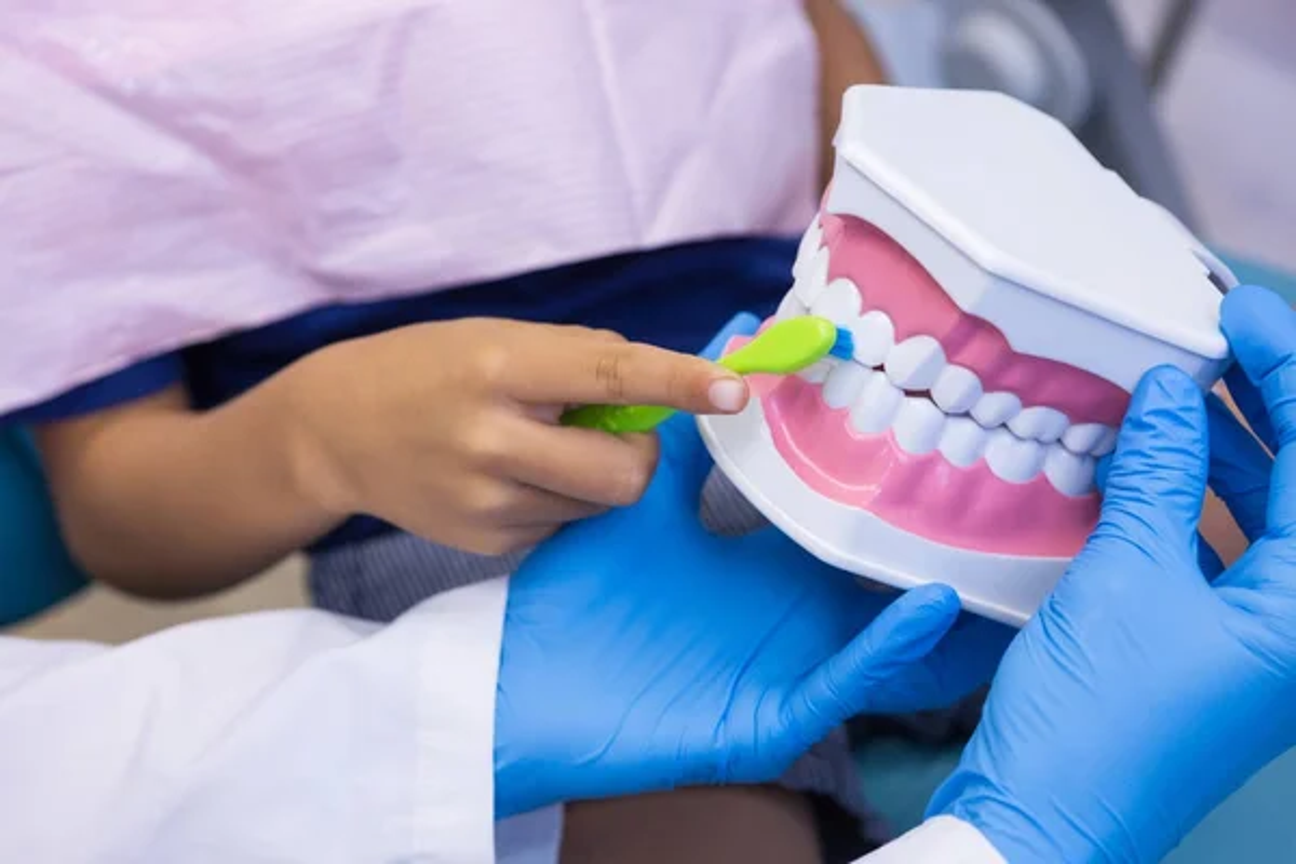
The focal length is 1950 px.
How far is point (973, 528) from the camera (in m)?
0.611
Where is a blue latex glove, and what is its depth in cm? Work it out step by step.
Pixel: (703, 651)
Endpoints: (500, 672), (1001, 629)
Size in pixels = sqrt((1001 - 500)^2 + (672 - 629)^2) = 503 px
Real size: about 17.1 cm
Distance from the camera = focal length * real size / size in pixels = 1950 * 17.1 / 503 = 66.3 cm
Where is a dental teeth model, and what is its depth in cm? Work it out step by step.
Pixel: (968, 346)
Endpoints: (878, 579), (1059, 126)
Size in pixels = sqrt((1059 - 878)^2 + (579 - 126)^2) = 488 px
Real size: about 15.0 cm
Distance from the camera = focal length * real size / size in pixels = 1950 * 15.0 / 488 = 59.9 cm
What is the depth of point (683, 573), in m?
0.684
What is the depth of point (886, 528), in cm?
60.2
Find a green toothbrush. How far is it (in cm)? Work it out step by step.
Pixel: (744, 361)
Endpoints: (562, 424), (849, 331)
Size in pixels = sqrt((849 - 562)^2 + (424 - 331)^2) = 302 px
Real size: about 9.2 cm
Distance from the camera = focal length * real size / size in pixels = 1950 * 9.2 / 302 = 59.4 cm
